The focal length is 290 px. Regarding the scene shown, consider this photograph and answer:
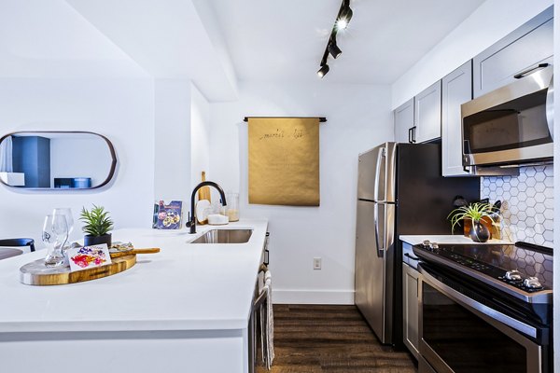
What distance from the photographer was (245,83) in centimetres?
300

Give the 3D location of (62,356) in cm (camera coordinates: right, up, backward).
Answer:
(-59, -46, -79)

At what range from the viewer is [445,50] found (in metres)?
2.11

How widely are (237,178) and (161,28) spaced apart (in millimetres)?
1626

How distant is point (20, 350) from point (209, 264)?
625 millimetres

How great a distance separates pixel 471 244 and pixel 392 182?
2.07ft

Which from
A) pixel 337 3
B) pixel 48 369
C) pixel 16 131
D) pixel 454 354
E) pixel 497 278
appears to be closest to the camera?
pixel 48 369

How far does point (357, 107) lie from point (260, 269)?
2.18 m

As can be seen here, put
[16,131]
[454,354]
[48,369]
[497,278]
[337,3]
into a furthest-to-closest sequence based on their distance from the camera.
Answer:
[16,131]
[337,3]
[454,354]
[497,278]
[48,369]

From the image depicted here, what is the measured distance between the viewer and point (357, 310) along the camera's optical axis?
2.87 metres

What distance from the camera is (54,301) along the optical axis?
854 millimetres

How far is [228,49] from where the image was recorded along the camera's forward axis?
232cm

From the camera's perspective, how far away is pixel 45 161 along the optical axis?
8.46 ft

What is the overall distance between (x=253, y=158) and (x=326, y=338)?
175 centimetres

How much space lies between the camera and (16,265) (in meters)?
1.25

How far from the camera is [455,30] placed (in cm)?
200

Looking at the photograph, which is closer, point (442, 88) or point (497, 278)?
point (497, 278)

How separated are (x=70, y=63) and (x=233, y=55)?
137 cm

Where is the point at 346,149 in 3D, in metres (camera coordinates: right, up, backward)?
(0.69, 0.38, -3.02)

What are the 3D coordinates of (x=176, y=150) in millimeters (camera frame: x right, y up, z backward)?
(-850, 296, -2396)

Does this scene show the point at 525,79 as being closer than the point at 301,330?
Yes

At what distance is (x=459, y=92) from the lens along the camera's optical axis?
6.20 feet

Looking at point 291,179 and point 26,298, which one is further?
point 291,179
